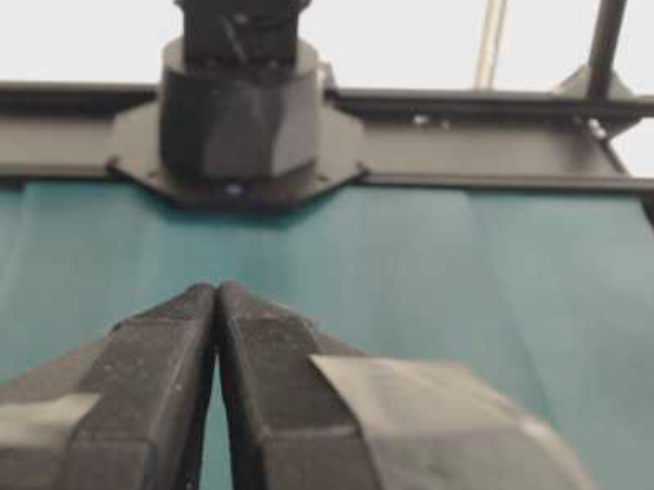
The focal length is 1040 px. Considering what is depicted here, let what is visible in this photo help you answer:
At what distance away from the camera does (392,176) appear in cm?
73.1

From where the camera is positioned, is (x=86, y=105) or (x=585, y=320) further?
(x=86, y=105)

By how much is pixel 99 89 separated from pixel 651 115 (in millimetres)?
432

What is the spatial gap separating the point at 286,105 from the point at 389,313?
0.164m

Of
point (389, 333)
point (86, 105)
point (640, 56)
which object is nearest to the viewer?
point (389, 333)

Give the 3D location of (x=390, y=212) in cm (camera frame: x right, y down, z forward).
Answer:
(4.2, -2.2, 70.0)

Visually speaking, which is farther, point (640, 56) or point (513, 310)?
point (640, 56)

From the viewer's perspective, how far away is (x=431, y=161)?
770 millimetres

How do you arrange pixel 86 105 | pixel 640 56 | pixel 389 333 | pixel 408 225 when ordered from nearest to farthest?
pixel 389 333 → pixel 408 225 → pixel 86 105 → pixel 640 56

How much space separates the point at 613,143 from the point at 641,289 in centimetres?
20.1

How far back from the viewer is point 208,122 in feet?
2.210

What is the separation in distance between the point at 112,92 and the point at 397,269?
0.303 metres

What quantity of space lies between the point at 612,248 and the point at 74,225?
0.343 metres

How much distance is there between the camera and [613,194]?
0.728 metres

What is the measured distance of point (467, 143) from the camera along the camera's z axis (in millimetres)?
797

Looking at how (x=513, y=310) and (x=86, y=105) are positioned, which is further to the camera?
(x=86, y=105)

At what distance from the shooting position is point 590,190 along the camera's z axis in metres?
0.729

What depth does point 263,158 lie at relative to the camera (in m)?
0.688

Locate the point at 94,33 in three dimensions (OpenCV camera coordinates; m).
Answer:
(-0.288, -0.263, 1.280)

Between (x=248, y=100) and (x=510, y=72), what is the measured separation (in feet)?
2.565

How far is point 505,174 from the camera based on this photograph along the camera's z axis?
29.02 inches

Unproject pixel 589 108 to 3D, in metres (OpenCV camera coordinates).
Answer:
(0.204, -0.106, 0.833)

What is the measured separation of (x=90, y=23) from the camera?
127.6 cm
